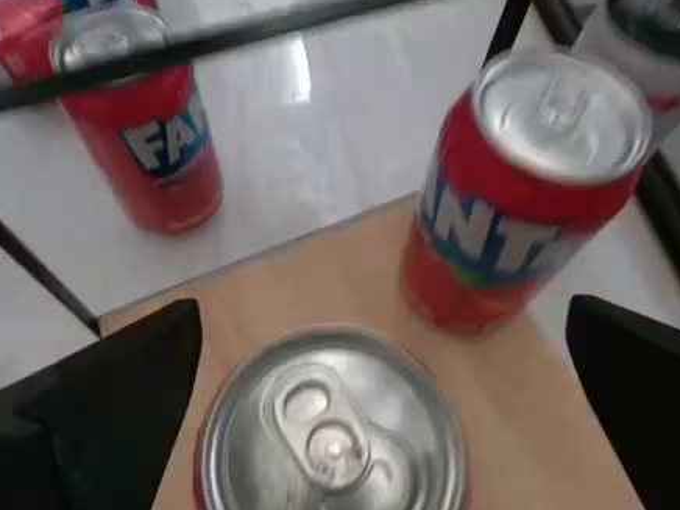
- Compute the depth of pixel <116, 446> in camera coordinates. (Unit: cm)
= 7.3
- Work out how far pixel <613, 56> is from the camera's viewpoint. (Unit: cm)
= 20.7
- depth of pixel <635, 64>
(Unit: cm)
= 20.4
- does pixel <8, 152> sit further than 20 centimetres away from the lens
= yep
